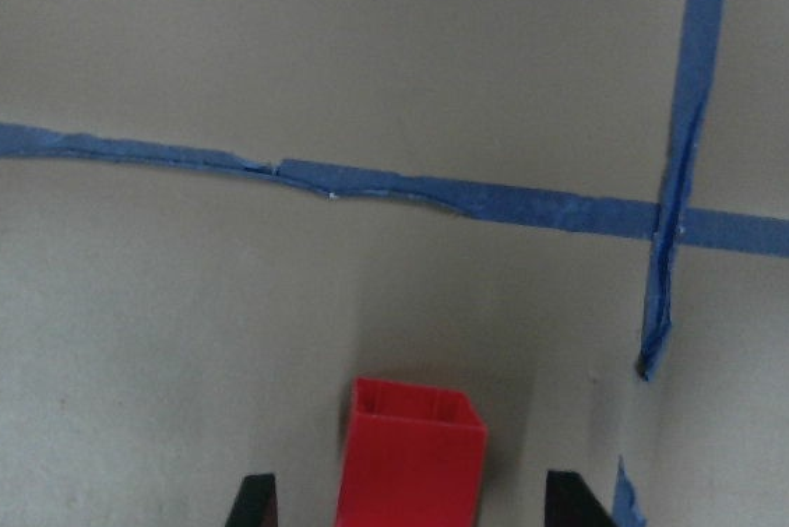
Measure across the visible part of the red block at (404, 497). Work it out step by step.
Actual span ≈ 3.2 cm
Opposite edges: (340, 489), (478, 508)
Span in pixels = √((478 − 340)² + (508 − 489)²) = 139 px
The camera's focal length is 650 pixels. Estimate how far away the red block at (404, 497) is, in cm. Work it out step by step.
Depth = focal length × actual span / span in pixels = 650 × 3.2 / 139 = 15.0 cm
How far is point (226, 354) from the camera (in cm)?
17.6
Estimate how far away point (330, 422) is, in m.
0.18
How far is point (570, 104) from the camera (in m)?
0.17
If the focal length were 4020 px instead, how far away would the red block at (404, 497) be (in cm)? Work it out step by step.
Depth = focal length × actual span / span in pixels = 4020 × 3.2 / 139 = 92.5 cm
